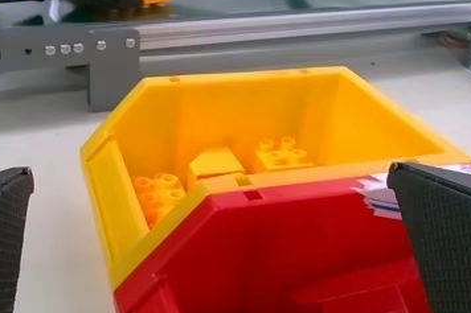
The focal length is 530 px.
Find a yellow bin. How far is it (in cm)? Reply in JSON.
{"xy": [188, 138], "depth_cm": 31.4}
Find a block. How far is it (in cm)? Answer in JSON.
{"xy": [214, 161], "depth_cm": 30.8}
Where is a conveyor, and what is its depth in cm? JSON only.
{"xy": [5, 36], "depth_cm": 37.7}
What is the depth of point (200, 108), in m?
0.310
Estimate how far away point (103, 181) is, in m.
0.284
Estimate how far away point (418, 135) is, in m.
0.275
